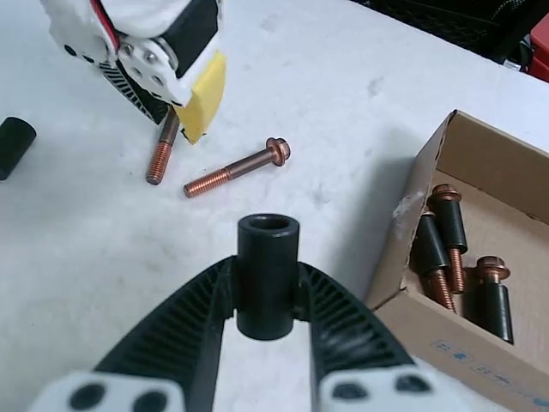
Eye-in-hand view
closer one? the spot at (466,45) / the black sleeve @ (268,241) the black sleeve @ (268,241)
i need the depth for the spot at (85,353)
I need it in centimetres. 18.3 cm
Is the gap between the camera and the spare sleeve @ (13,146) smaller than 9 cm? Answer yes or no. no
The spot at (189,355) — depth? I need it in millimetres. 86 mm
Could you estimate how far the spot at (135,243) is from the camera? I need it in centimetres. 21.7 cm
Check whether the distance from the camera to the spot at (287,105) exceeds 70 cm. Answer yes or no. no
